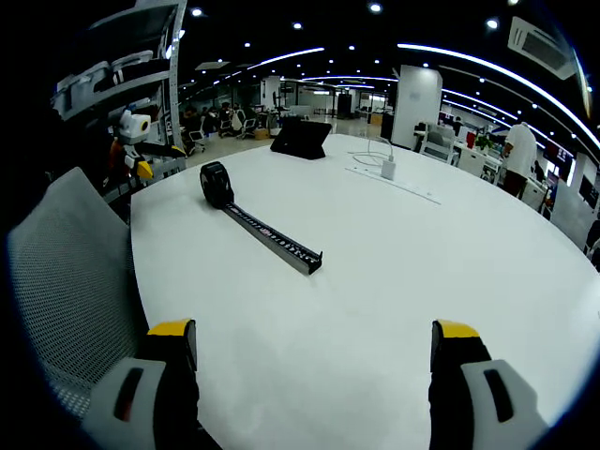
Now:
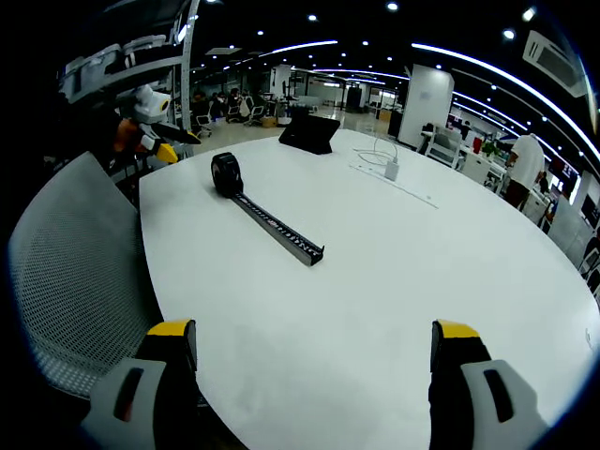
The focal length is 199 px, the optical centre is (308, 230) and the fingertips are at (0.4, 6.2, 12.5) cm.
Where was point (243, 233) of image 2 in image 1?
[235, 244]
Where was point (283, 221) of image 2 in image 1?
[276, 229]
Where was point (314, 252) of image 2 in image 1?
[311, 259]
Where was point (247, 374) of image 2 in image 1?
[245, 381]
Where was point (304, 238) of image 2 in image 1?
[299, 245]
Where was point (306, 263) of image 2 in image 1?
[303, 271]
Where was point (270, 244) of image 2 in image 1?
[265, 253]
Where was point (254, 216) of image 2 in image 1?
[246, 225]
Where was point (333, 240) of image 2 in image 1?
[330, 245]
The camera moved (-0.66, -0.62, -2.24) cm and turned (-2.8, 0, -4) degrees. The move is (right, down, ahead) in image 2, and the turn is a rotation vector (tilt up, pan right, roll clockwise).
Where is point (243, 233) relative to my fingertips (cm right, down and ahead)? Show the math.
In image 1: (235, 244)
Lens distortion: small
Without the rotation = (235, 244) rotated by (2.8, 0, 4) degrees = (235, 229)
Shift in x = 235 − 243 = -8 px, too small to triangulate
Estimated depth ≈ 31.4 cm
Right of the camera ≈ -10.6 cm
Down from the camera ≈ 0.5 cm
From the fingertips = (right, down, depth) − fingertips = (-10.6, 0.5, 31.4) − (0.4, 6.2, 12.5) = (-11.0, -5.7, 18.9) cm
Is that point where the fingertips would close? no
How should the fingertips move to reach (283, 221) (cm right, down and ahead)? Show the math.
In image 1: (276, 229)
Lens distortion: small
Without the rotation = (276, 229) rotated by (2.8, 0, 4) degrees = (276, 217)
Shift in x = 276 − 283 = -7 px, too small to triangulate
Estimated depth ≈ 34.5 cm
Right of the camera = (x − centre x) × depth / focal length = (283 − 308) × 34.5 / 199 = -4.3 cm
Down from the camera = (y − centre y) × depth / focal length = (221 − 230) × 34.5 / 199 = -1.6 cm
From the fingertips = (right, down, depth) − fingertips = (-4.3, -1.6, 34.5) − (0.4, 6.2, 12.5) = (-4.7, -7.8, 22.0) cm
Is that point where the fingertips would close? no
